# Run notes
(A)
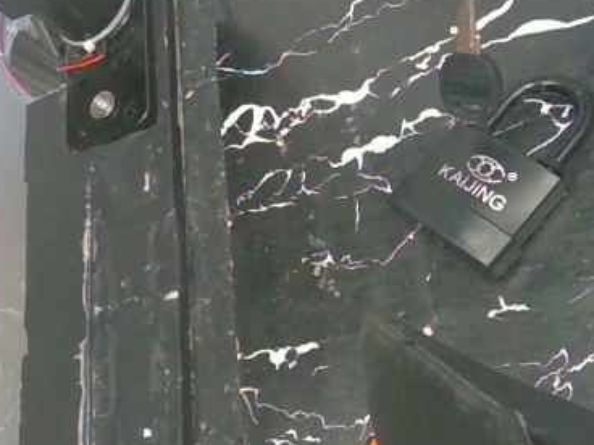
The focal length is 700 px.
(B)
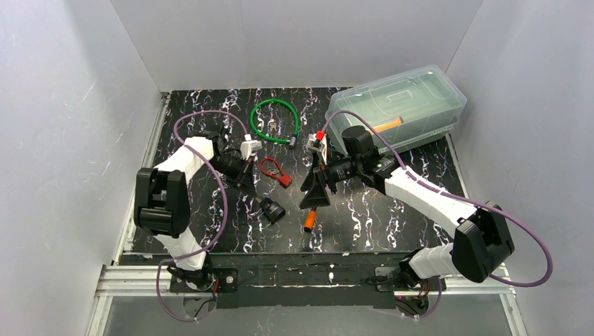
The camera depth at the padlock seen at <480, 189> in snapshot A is 0.307 meters.
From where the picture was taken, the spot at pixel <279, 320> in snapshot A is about 0.358 meters away.
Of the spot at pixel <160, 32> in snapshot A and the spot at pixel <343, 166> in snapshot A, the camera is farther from the spot at pixel <160, 32> in snapshot A.
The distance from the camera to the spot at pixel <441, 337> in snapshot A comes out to 0.322 meters.
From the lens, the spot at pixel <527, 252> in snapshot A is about 0.319 meters away.
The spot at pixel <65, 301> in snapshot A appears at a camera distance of 0.421 meters.
